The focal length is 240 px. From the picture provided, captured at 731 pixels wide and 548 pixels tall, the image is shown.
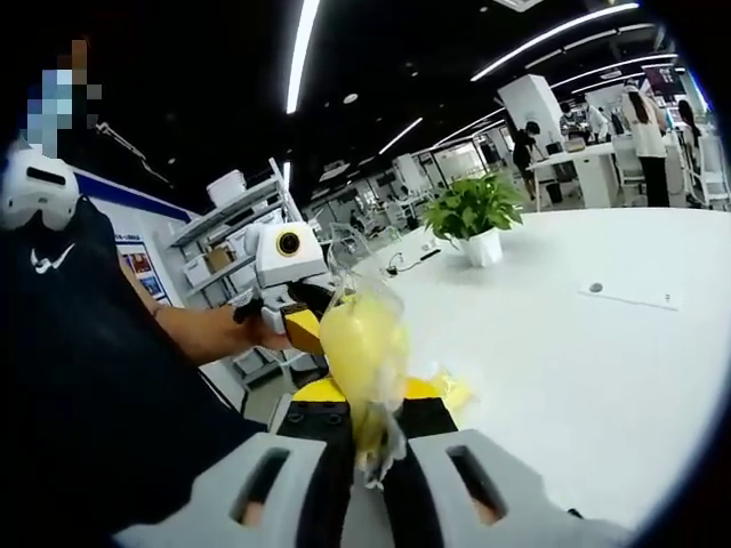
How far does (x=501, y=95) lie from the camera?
3.454m

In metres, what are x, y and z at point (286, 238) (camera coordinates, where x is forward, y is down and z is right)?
(0.248, -0.034, -0.087)

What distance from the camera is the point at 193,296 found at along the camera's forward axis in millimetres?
2261

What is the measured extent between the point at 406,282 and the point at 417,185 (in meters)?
4.922

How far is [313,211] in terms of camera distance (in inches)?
218.89

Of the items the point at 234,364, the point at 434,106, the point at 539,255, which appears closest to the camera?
the point at 539,255

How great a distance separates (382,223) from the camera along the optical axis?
578.7 centimetres

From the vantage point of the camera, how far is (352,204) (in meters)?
5.725

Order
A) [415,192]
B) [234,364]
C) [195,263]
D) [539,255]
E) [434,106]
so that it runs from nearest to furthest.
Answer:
[539,255]
[195,263]
[234,364]
[434,106]
[415,192]

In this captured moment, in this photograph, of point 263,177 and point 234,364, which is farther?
point 263,177

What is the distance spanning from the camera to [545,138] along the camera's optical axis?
320.9 cm

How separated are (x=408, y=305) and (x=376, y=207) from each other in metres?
5.178

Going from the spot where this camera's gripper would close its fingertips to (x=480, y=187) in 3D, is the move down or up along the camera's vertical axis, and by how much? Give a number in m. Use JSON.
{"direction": "up", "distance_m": 0.327}

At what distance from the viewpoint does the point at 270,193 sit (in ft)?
8.034

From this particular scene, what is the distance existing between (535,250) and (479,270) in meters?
0.230

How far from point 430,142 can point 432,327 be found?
5694mm

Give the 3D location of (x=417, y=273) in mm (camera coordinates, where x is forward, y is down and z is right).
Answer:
(1086, 16, 230)

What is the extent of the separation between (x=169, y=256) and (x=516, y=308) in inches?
122.20

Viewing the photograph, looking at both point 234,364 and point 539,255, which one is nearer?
point 539,255

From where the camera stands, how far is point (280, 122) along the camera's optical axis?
294.0 centimetres

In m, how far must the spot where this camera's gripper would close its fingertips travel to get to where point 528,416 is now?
0.323

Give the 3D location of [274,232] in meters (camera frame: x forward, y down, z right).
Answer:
(0.240, -0.040, -0.098)

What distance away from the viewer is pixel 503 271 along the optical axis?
712 millimetres

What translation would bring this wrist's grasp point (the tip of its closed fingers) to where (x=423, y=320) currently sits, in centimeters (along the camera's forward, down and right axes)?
(56.9, 9.5, 15.6)

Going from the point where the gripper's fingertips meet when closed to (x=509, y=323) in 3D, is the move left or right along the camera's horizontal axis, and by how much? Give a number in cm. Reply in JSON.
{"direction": "right", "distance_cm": 32.1}

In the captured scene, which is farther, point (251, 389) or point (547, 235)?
point (251, 389)

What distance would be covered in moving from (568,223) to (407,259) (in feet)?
2.862
